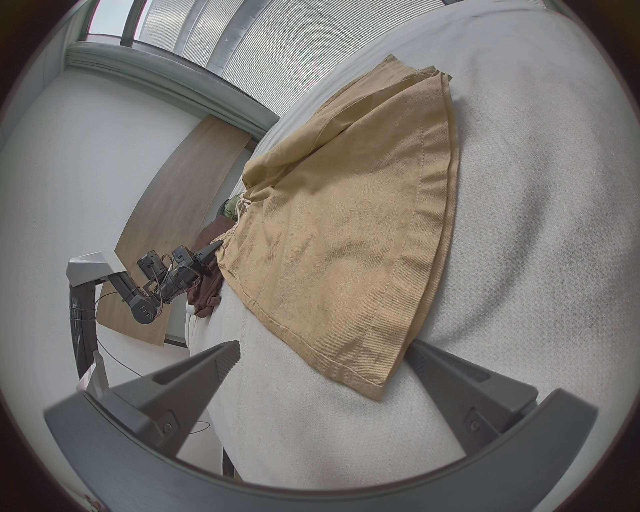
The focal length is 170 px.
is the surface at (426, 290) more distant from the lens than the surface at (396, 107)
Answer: no
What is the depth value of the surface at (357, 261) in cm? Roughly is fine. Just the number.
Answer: 11
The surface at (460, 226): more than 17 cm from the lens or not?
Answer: no
